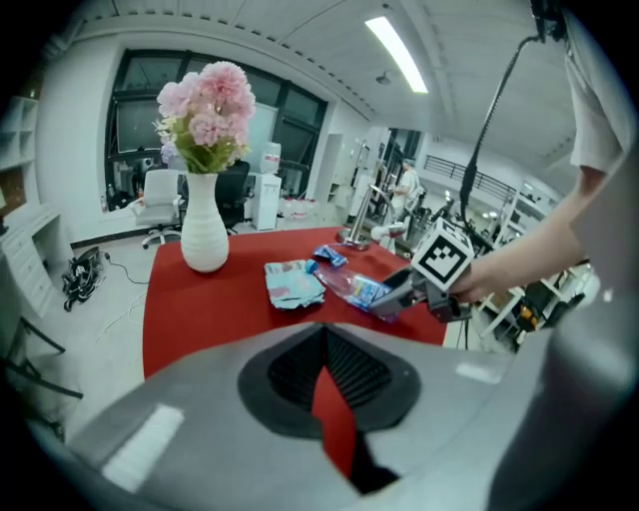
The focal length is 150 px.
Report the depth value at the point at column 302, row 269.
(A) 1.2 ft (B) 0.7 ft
(A)
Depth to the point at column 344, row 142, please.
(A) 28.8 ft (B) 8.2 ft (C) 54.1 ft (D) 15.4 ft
(B)
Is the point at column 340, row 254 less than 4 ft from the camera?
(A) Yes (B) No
(A)
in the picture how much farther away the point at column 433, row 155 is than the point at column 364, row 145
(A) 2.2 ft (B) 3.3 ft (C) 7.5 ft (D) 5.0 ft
(C)
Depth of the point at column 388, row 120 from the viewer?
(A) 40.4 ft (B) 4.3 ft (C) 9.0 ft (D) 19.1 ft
(C)
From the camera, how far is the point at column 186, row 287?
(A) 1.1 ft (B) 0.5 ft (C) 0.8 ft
(C)
